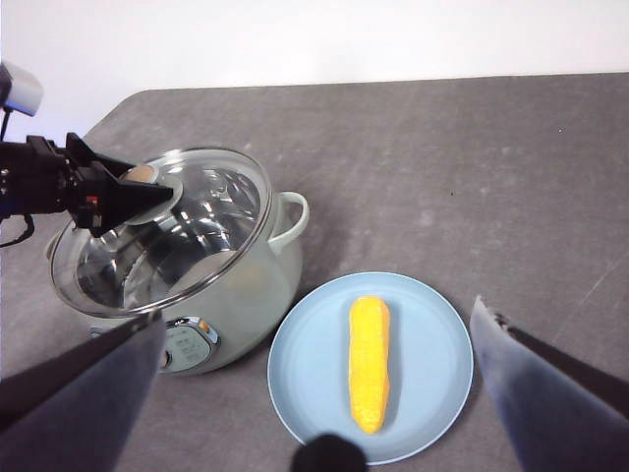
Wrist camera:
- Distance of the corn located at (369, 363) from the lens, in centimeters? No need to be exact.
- approximately 41 cm
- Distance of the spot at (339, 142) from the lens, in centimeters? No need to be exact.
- approximately 72 cm
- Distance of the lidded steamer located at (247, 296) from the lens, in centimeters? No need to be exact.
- approximately 43 cm
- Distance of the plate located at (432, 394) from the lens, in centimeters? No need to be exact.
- approximately 41 cm
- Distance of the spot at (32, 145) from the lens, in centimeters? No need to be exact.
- approximately 37 cm
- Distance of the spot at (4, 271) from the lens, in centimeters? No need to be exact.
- approximately 69 cm
